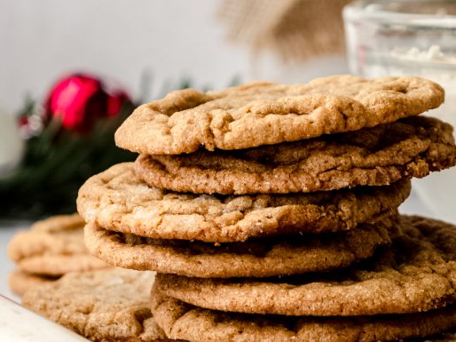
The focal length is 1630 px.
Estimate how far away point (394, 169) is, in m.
0.375
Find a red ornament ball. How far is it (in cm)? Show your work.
Position in the image: (82, 102)
Endpoints: (44, 107), (129, 98)
Apparent size = √((129 − 44)² + (107 − 98)²) = 85 px
Real size ≈ 3.2 cm
Depth = focal length × real size ÷ apparent size = 1630 × 3.2 ÷ 85 = 61.4 cm
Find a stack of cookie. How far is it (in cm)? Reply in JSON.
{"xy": [288, 215], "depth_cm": 36.5}
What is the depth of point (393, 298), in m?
0.367
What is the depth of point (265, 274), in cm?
36.8
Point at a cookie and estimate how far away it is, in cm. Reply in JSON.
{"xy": [363, 285], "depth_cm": 36.8}
